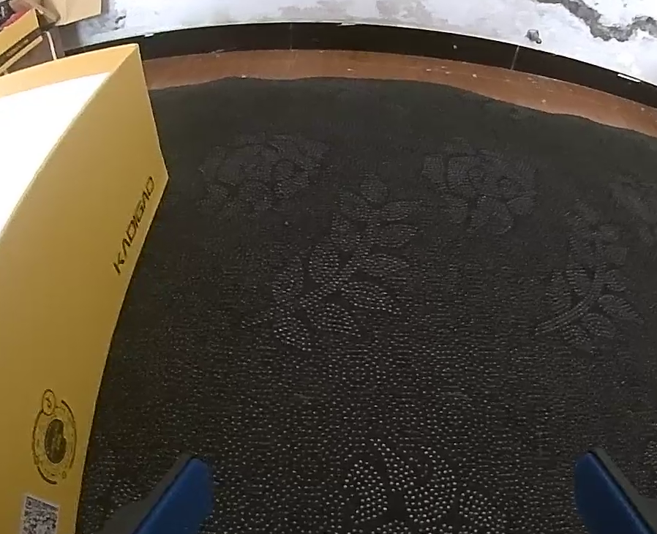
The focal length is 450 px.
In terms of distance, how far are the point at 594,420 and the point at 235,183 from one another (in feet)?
0.89

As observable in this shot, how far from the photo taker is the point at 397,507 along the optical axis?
17.6cm

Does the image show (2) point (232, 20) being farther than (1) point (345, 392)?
Yes

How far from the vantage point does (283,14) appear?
1.36 m

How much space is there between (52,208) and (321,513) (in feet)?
0.58

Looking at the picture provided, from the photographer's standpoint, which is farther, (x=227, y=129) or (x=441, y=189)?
(x=227, y=129)

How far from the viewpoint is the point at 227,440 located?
0.641 ft

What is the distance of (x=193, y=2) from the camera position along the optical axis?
1312mm

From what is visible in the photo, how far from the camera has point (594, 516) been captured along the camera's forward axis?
0.08 m

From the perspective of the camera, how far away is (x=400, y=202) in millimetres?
299

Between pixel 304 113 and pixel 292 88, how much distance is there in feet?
0.16

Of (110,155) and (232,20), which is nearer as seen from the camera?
(110,155)

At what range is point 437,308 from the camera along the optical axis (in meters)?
0.24

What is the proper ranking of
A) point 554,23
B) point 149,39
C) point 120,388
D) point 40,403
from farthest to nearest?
point 149,39, point 554,23, point 120,388, point 40,403

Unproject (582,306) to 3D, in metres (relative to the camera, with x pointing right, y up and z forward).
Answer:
(0.157, -0.021, 0.247)

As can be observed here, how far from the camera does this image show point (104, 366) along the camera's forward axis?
0.21 metres

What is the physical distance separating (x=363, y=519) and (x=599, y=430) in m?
0.14

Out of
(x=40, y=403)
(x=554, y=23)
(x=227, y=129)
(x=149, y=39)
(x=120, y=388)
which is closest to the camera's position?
(x=40, y=403)

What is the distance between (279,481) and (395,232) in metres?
0.17

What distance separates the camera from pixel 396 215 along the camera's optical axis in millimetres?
290

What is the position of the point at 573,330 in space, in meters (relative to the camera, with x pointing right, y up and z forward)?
(0.145, -0.035, 0.236)

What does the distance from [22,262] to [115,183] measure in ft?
0.29

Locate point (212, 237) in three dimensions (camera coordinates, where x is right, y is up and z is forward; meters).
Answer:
(-0.073, 0.020, 0.276)
